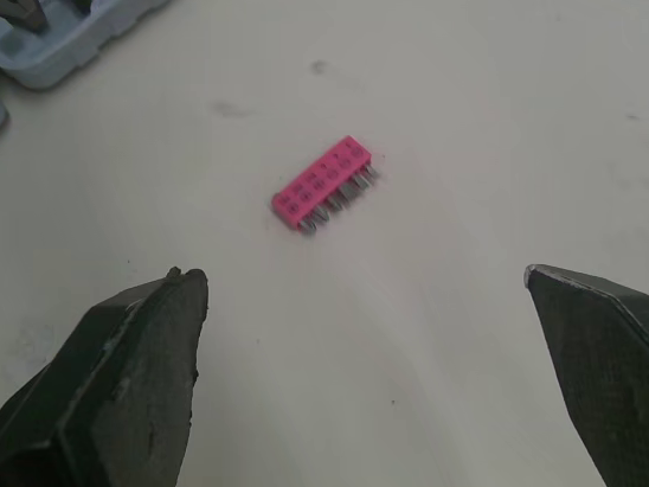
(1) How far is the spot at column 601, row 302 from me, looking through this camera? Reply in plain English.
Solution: Its depth is about 0.07 m.
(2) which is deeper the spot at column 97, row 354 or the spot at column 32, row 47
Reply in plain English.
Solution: Probably the spot at column 32, row 47.
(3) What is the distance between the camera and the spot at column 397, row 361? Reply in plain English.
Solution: I'd say 0.17 m.
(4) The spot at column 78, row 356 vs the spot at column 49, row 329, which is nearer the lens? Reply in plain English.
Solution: That would be the spot at column 78, row 356.
